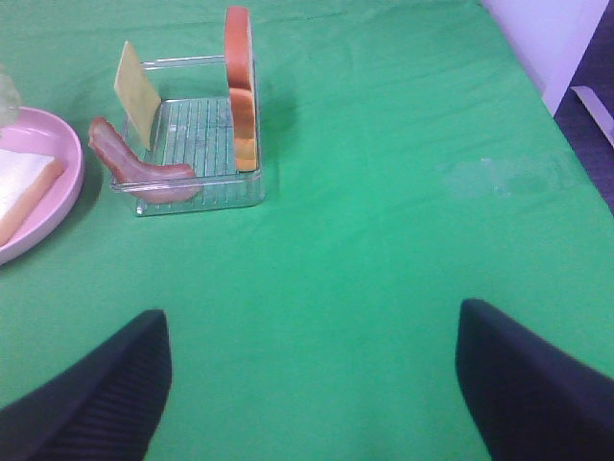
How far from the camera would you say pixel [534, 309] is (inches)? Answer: ~15.2 in
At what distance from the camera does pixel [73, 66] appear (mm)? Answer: ~606 mm
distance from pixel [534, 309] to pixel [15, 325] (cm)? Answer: ~41.4 cm
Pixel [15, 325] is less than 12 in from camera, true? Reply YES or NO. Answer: NO
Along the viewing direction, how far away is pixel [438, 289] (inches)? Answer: ~15.7 in
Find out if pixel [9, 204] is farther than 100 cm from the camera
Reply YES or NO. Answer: NO
